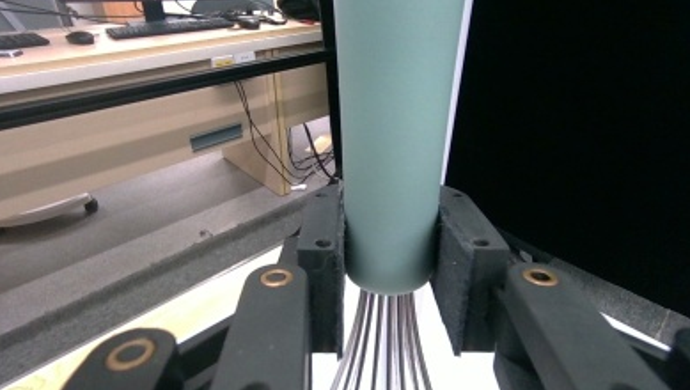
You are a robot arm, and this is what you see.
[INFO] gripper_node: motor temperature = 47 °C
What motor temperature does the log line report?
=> 47 °C
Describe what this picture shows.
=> A black two-fingered gripper holds a utensil with a pale green handle and metal wires over a white surface, with an office desk in the background.
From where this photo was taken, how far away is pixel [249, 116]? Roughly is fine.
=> 1.6 meters.
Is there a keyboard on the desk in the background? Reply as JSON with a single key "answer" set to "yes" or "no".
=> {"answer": "yes"}
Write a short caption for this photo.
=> Gripper holding a whisk-like utensil
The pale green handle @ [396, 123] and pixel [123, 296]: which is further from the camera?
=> Pixel [123, 296].
